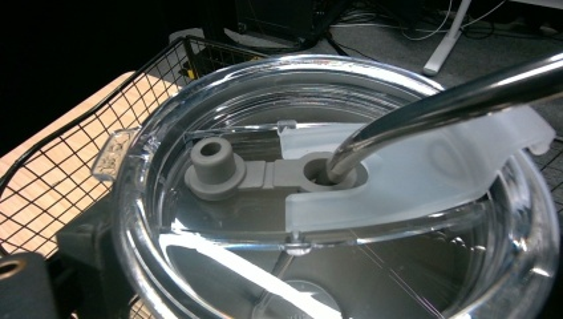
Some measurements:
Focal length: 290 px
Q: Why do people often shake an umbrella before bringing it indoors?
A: They shake it to get rid of rainwater so it doesn't drip on the floor.
Q: Estimate the true distance between pixel [55, 176] and pixel [347, 19]. Answer in centimetres.
A: 168.9
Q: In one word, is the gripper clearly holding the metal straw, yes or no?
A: No
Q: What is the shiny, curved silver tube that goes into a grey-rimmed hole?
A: A metal straw
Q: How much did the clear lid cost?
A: Can't tell from the photo
Q: If you measured straight from pixel [470, 57] to the basket wall located at [60, 180] with a ruler, what would you get in centimetres?
A: 166.6
Q: Looking at this photo, is pixel [199, 19] or the basket wall located at [60, 180] farther from where the picture was taken?
A: pixel [199, 19]
